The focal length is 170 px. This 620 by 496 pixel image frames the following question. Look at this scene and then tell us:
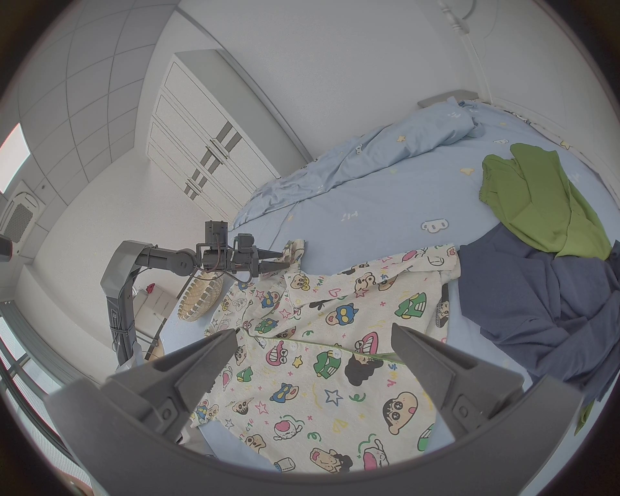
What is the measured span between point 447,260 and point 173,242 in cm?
317.4

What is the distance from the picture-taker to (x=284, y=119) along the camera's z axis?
4.586 ft

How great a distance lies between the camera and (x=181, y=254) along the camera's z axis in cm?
32.3

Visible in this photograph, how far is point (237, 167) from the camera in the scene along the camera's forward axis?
1.42 metres

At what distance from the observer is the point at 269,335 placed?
0.31 m

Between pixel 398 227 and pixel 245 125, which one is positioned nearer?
pixel 398 227

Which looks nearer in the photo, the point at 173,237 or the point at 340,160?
the point at 340,160

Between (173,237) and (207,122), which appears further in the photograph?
(173,237)

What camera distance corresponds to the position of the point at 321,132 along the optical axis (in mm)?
1418

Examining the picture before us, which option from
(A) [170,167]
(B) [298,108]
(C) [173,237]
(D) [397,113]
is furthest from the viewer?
(C) [173,237]

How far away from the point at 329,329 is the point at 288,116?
1808 millimetres

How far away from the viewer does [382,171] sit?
1.703 feet

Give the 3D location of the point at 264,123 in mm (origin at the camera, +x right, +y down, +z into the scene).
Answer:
(-413, -1137, 1290)

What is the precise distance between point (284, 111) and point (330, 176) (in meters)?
1.27

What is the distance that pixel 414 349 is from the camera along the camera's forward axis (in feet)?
0.21

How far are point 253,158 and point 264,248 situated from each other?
1050 mm

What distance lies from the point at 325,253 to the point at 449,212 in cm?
29.4

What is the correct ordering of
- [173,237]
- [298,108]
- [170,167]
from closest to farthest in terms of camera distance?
[298,108] → [170,167] → [173,237]

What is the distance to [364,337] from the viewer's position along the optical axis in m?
0.23

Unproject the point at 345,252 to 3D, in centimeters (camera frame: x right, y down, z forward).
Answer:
(8.1, 0.8, 38.1)

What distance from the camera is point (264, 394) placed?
243 millimetres

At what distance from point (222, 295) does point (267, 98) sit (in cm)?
175.4

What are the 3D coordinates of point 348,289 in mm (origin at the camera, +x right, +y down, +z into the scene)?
(68, 70, 283)
